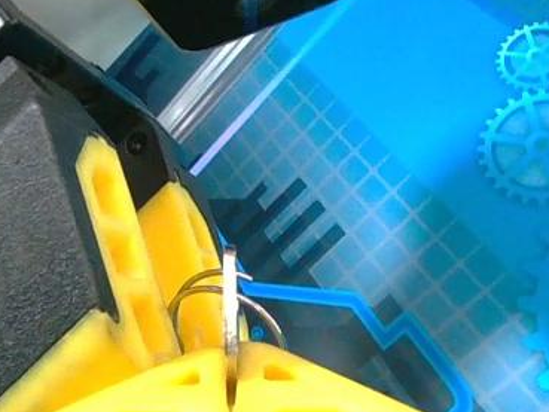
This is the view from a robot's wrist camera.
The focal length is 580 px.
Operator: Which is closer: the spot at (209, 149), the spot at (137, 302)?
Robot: The spot at (137, 302).
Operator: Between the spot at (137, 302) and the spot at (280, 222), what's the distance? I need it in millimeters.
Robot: About 687mm.
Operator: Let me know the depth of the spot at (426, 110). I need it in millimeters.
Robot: About 707mm.
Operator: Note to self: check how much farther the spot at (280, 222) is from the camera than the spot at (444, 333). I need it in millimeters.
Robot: About 141mm.
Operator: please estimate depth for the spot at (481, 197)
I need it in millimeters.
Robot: About 651mm.
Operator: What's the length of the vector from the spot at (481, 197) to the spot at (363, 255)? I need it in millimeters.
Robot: About 147mm.
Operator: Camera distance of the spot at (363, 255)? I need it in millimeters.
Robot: About 708mm.
